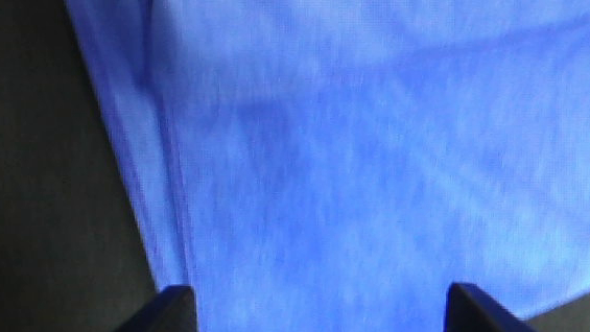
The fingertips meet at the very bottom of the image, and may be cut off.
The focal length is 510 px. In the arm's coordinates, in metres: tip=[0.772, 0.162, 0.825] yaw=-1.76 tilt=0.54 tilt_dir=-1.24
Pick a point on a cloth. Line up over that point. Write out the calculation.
Cloth: pixel (348, 136)
Going straight down, the gripper lands at: (209, 244)
Error right in the picture: about 0.060 m
Error up in the picture: about 0.042 m
Picture right, in the arm's axes = (cos(yaw), sin(yaw)) = (cos(-1.76), sin(-1.76)) = (-0.188, -0.982)
Picture up, in the arm's axes = (-sin(yaw), cos(yaw)) = (0.982, -0.188)
Move = error right * picture right + error up * picture up = 0.060 * (-0.188, -0.982) + 0.042 * (0.982, -0.188) = (0.030, -0.067) m
Target = tip + move = (0.772, 0.162) + (0.030, -0.067) = (0.802, 0.095) m
Length of the move = sqrt(0.030^2 + (-0.067)^2) = 0.073 m
Lined up before moving (within 0.02 m)? 0.073 >= 0.02, so no
